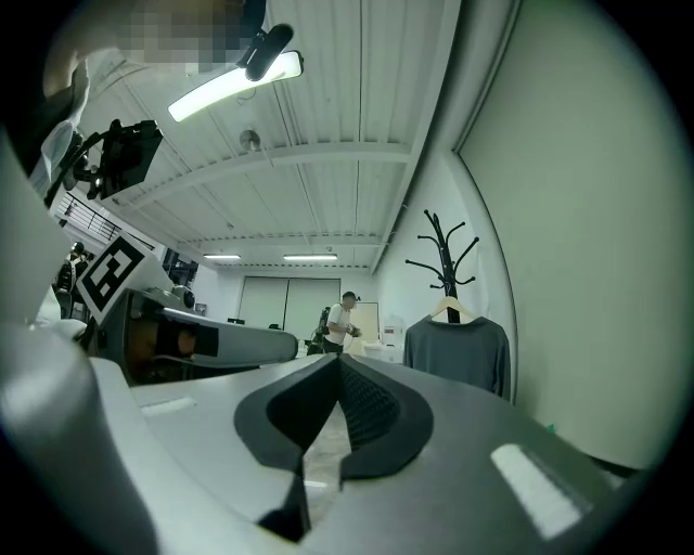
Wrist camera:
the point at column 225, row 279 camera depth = 5099 mm
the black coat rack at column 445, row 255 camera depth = 788 mm
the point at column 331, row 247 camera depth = 3970 mm
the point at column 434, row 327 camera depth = 676 mm
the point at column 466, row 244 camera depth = 969 mm
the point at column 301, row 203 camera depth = 2527 mm
